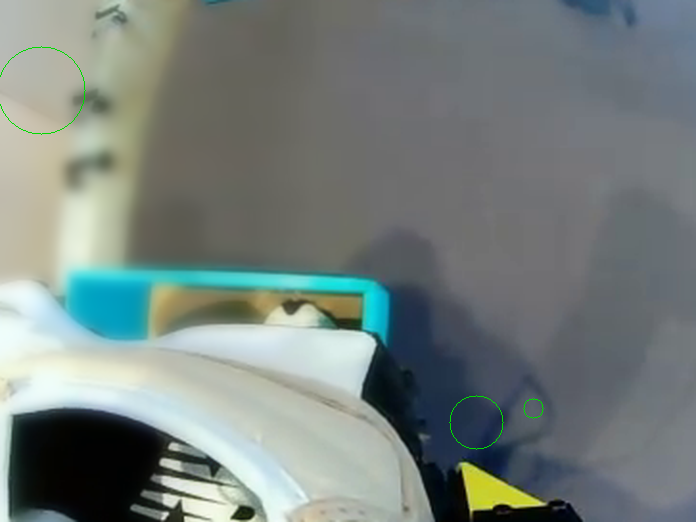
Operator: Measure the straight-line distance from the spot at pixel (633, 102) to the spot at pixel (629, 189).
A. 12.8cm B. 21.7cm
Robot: A
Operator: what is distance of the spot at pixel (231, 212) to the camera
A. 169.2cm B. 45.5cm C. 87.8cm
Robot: B
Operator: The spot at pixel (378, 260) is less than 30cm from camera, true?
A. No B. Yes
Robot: A
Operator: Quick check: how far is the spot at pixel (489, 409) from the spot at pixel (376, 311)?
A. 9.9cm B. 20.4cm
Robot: B
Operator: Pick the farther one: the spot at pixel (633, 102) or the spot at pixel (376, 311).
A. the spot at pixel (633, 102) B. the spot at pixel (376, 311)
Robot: A
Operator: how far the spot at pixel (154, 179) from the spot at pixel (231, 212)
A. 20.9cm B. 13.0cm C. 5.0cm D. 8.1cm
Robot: B
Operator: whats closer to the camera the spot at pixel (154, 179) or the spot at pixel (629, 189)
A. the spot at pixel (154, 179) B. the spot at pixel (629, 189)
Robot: B
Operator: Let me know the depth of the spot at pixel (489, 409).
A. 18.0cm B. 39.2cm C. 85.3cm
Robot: B
